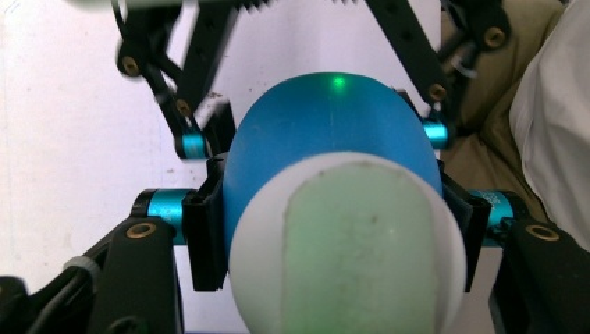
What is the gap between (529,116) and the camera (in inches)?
15.29

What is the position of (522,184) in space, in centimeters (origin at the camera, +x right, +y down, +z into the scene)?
(30.6, 2.4, 40.4)

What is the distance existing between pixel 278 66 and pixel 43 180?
29.5 centimetres

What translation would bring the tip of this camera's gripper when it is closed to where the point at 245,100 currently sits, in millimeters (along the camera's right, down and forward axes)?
(-63, -78, 210)

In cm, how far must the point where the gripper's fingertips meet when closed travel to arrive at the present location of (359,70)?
23.7

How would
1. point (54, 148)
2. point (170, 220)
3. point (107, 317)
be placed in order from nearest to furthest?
point (107, 317) → point (170, 220) → point (54, 148)

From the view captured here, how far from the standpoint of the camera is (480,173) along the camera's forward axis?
0.429 m

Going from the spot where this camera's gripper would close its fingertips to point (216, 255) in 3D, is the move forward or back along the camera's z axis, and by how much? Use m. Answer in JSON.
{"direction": "back", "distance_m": 0.028}

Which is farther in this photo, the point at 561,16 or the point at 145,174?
the point at 561,16

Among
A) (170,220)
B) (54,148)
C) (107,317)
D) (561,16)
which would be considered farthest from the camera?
(561,16)

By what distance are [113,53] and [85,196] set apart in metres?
0.163

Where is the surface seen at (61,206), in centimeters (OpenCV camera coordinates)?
(-26.4, 4.5, 33.9)

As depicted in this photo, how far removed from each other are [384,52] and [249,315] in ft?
1.016

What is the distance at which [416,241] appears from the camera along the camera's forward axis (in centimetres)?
6.0

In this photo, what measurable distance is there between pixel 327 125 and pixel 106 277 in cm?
5.9

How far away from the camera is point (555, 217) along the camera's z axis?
0.383 m

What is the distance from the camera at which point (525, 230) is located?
0.237 feet

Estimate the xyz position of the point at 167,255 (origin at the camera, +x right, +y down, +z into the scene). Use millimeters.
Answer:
(-28, 19, 65)

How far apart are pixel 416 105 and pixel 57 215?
1.360 ft

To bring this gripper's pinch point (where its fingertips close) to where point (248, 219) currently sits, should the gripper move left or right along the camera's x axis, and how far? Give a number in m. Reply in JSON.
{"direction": "left", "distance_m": 0.020}

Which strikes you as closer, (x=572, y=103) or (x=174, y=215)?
(x=174, y=215)

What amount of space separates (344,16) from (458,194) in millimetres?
282

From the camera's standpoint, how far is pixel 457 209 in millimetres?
84

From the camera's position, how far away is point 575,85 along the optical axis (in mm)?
340

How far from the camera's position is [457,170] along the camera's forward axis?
0.444m

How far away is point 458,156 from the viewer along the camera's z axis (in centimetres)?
45.4

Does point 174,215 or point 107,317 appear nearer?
point 107,317
